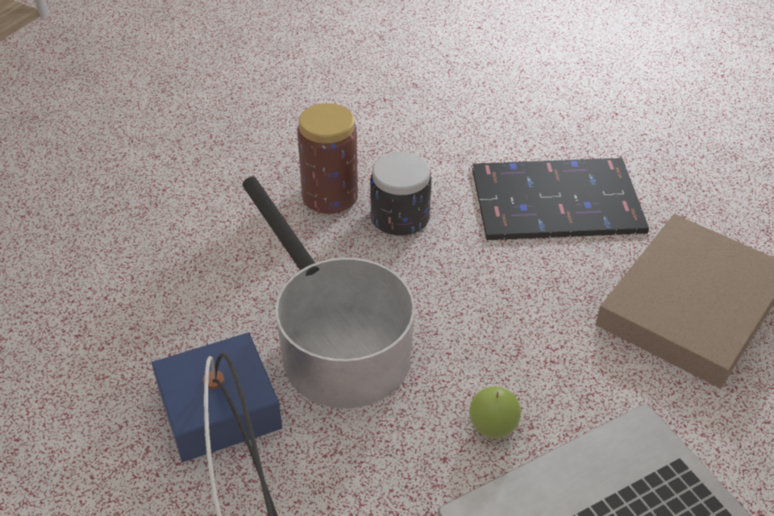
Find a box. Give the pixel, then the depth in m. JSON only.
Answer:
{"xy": [692, 299], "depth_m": 1.267}

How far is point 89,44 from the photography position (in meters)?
1.76

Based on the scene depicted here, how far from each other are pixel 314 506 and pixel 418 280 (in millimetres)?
377

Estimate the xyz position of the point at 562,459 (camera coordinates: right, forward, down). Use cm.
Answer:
(20.4, 112.2, 23.5)

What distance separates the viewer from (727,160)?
1.53 metres

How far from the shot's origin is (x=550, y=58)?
1.74 meters

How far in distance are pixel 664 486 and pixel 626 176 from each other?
1.812 ft

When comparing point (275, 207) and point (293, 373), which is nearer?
point (293, 373)

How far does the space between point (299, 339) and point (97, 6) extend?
94.5 centimetres

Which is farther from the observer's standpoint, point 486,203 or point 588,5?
point 588,5

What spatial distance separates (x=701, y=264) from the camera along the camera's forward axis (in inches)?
51.72

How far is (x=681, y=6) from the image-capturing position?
6.132ft

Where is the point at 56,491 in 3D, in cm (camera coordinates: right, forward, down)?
(-37.8, 110.2, 26.6)

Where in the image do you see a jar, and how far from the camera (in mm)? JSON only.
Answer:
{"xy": [328, 158], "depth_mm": 1356}

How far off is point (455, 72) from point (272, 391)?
0.79 m

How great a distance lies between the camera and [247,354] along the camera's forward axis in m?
1.18

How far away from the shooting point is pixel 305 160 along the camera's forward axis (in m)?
1.38

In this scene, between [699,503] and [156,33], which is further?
[156,33]

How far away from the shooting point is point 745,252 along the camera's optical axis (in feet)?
4.36
